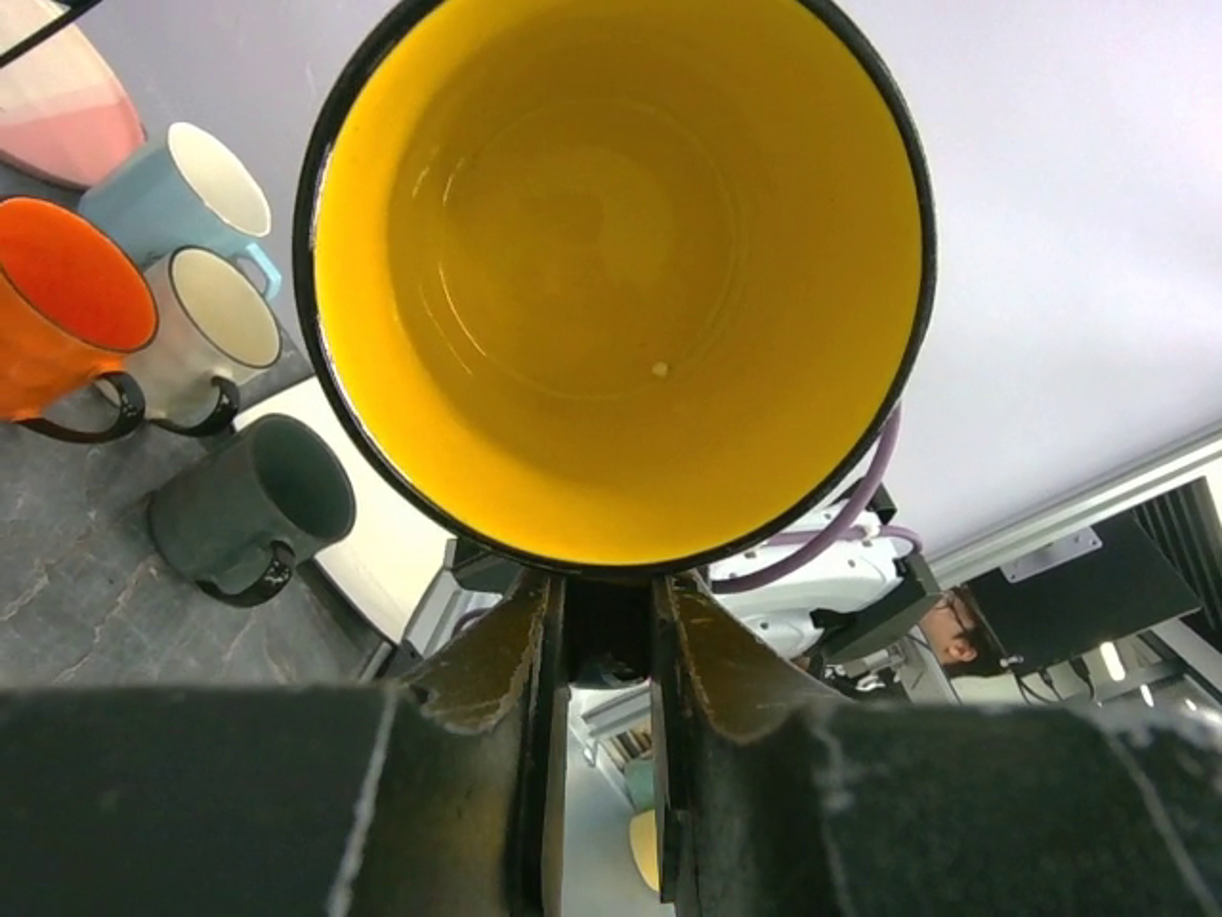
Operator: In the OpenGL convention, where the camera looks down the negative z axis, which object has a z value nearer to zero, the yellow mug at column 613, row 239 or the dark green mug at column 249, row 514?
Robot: the yellow mug
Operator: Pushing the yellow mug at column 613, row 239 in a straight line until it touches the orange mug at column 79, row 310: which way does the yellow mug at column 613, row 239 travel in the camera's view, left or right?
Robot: left
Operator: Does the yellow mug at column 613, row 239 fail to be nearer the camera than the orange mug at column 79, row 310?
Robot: no
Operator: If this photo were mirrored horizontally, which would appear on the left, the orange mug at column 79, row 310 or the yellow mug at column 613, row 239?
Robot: the yellow mug
